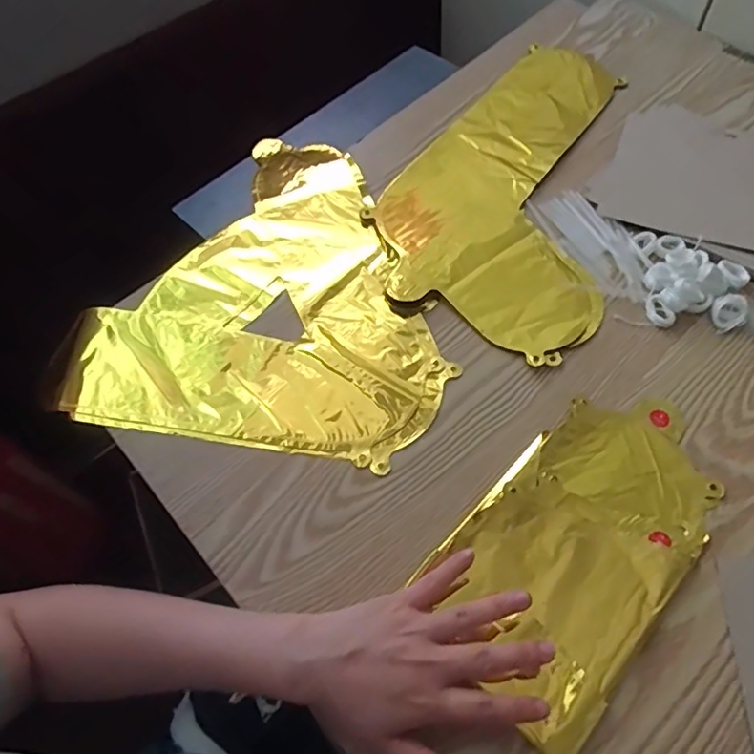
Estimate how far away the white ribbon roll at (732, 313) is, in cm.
48.6
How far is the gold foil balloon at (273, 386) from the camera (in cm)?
55.5
